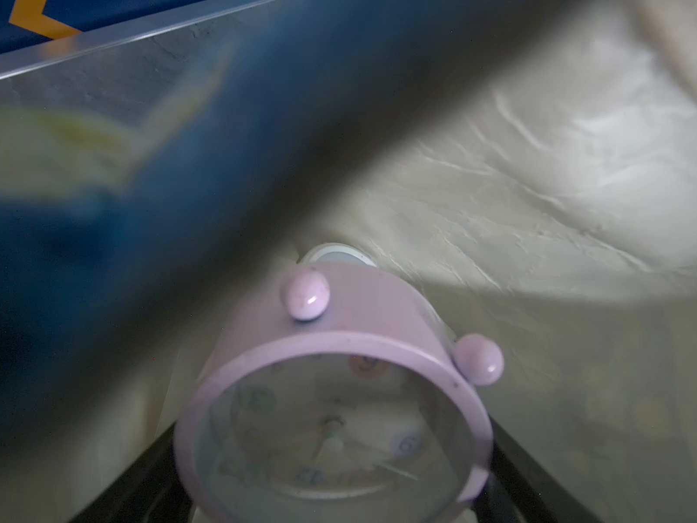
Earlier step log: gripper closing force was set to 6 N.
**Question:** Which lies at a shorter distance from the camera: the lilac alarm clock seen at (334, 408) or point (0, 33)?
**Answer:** lilac alarm clock seen at (334, 408)

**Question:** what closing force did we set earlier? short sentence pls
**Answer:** The gripper closing force was set to 6 N.

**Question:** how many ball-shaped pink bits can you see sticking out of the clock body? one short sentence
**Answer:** Two ball-shaped bits are visible on the clock body.

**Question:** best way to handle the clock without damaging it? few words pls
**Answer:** Hold the body gently, don't press the face

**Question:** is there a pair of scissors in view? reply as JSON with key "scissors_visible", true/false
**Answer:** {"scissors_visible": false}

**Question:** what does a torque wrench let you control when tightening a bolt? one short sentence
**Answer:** It lets you control how much torque is applied to the bolt.

